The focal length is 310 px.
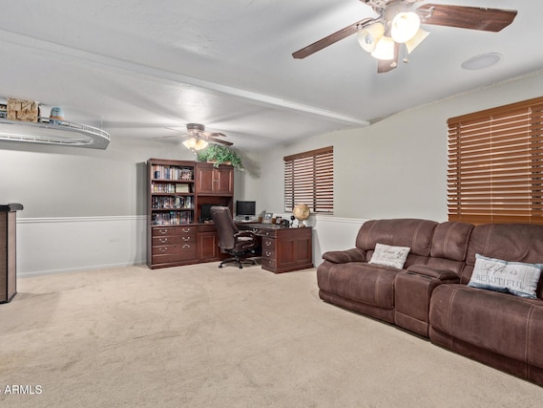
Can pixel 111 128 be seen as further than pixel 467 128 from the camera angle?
Yes

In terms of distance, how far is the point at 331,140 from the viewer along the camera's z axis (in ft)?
17.8

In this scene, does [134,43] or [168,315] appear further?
[168,315]

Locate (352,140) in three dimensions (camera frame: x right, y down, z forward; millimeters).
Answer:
(1322, -1024, 5029)

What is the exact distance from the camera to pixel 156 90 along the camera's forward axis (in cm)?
348

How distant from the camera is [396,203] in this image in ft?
14.1

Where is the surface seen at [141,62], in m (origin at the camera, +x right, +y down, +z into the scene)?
(-1.17, -1.27, 2.84)

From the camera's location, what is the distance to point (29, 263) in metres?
5.08

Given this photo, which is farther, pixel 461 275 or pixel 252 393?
pixel 461 275

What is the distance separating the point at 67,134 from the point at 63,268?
2227 millimetres

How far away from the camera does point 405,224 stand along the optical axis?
3.76 meters

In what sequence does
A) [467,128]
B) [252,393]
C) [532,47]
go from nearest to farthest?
[252,393] → [532,47] → [467,128]

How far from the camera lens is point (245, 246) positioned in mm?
5667

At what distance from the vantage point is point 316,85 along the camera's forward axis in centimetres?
336

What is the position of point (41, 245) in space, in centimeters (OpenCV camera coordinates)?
(-373, 67, 517)

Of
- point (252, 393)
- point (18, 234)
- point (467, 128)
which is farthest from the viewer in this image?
point (18, 234)

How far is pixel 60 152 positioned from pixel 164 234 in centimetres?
217

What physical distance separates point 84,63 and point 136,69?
0.41 m

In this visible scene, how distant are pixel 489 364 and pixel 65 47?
4.09 metres

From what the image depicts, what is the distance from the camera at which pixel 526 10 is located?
2.02 meters

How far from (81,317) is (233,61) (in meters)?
2.95

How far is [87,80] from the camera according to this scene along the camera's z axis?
324cm

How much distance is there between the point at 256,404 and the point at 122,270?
4.41 m
